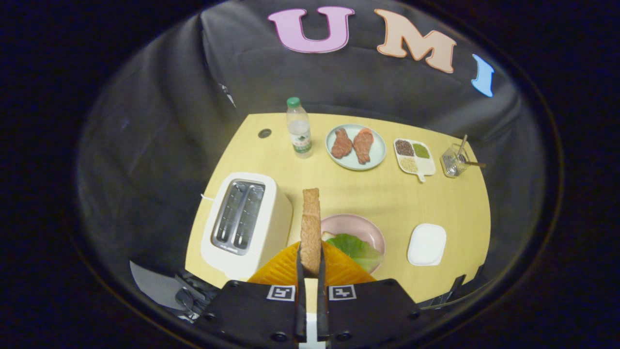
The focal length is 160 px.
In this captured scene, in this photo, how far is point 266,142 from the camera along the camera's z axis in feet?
1.88

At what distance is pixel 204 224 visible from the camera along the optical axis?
1.381 ft

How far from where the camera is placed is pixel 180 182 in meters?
0.57

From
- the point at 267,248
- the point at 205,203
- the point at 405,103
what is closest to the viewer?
the point at 267,248

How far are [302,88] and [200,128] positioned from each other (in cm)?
53.5

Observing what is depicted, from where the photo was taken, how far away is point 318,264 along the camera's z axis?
100mm

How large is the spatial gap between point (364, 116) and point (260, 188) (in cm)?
67.1

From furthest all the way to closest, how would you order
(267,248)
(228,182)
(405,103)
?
1. (405,103)
2. (228,182)
3. (267,248)

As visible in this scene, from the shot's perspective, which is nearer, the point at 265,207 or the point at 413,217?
the point at 265,207

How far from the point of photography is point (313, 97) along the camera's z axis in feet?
2.15

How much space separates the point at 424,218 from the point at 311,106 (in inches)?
28.70

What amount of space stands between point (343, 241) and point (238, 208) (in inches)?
9.77

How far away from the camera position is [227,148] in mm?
580

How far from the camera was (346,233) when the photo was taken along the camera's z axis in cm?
37.3

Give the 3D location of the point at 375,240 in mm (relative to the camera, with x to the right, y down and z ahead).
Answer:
(154, 170, 351)

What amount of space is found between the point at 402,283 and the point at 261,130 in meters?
0.79

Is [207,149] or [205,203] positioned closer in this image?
[205,203]

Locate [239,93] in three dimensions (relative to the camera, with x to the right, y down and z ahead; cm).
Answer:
(-38.7, -51.5, 63.5)

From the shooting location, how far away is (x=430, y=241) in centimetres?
33.2

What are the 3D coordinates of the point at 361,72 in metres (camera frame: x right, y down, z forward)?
(0.194, -0.511, 0.488)

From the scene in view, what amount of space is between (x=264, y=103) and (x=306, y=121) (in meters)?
0.49

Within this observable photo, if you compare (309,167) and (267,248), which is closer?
(267,248)

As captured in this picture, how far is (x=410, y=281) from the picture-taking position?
0.28 metres
